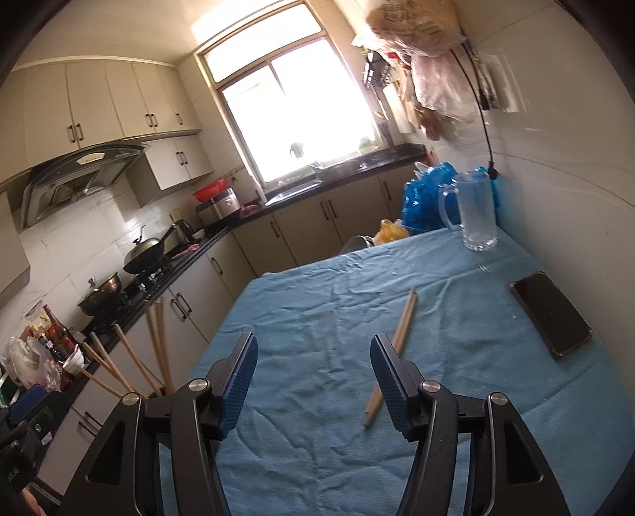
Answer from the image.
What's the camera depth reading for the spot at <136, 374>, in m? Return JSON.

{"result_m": 0.76}

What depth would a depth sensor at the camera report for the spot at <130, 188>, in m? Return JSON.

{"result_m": 1.41}

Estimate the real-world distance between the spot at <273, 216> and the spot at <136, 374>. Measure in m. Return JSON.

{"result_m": 1.27}

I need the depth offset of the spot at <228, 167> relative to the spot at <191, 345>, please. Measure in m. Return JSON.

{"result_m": 0.88}

